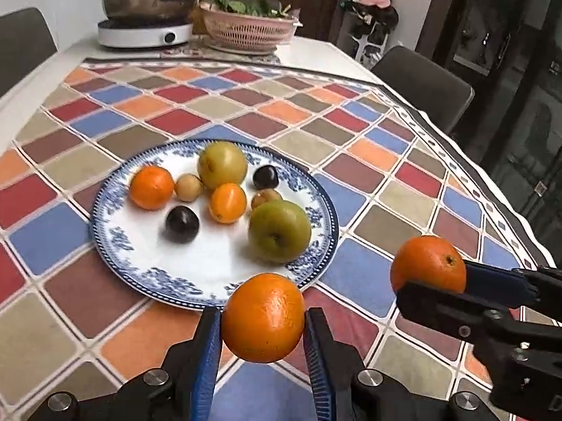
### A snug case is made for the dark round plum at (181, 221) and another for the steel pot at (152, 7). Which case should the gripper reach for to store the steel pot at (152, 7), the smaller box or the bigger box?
The bigger box

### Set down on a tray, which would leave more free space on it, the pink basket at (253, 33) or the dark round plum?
The dark round plum

